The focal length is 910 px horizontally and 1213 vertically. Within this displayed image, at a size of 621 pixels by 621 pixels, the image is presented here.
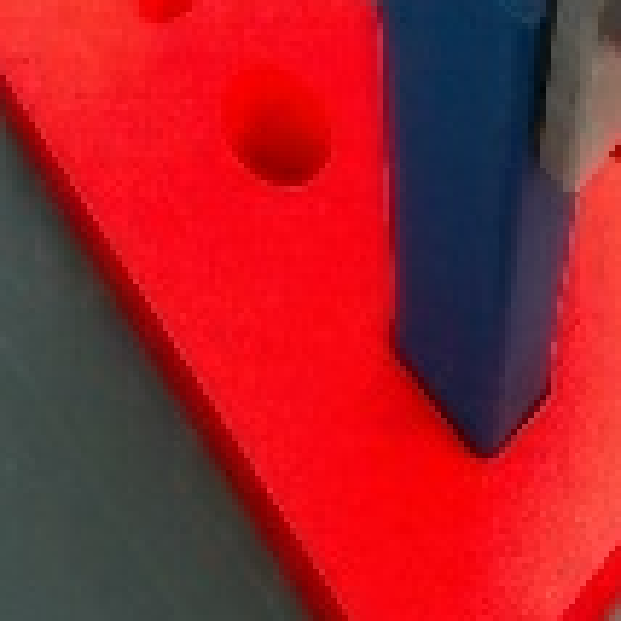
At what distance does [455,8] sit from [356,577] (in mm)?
96

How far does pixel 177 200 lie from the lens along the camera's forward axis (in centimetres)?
23.7

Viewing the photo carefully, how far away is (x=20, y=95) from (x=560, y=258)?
0.160 metres

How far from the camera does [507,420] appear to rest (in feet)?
0.623

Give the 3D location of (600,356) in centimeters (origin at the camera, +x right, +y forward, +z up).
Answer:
(6.7, 20.4, -0.8)

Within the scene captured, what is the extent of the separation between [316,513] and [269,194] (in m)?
0.067

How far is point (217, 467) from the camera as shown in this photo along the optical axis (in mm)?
259

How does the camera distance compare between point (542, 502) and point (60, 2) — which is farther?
point (60, 2)

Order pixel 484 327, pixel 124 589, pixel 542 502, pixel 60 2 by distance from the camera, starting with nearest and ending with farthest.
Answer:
pixel 484 327, pixel 542 502, pixel 124 589, pixel 60 2

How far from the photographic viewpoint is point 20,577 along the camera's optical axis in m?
0.255

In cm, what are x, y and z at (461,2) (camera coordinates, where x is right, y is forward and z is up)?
(2.2, 12.9, 3.4)

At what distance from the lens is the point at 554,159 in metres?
0.133

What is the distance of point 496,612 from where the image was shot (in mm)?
184

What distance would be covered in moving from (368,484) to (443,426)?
0.019m

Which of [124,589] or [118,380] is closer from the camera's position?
[124,589]

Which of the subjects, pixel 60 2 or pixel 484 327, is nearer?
pixel 484 327

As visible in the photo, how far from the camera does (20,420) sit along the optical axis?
274 mm

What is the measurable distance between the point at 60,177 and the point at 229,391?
77mm

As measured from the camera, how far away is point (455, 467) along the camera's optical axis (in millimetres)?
197

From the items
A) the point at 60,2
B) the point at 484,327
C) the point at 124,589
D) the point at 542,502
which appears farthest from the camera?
the point at 60,2

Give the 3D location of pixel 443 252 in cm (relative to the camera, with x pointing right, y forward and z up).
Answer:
(2.5, 16.9, 0.8)

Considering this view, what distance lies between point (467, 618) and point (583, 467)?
36 mm

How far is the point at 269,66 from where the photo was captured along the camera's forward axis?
25.4 cm
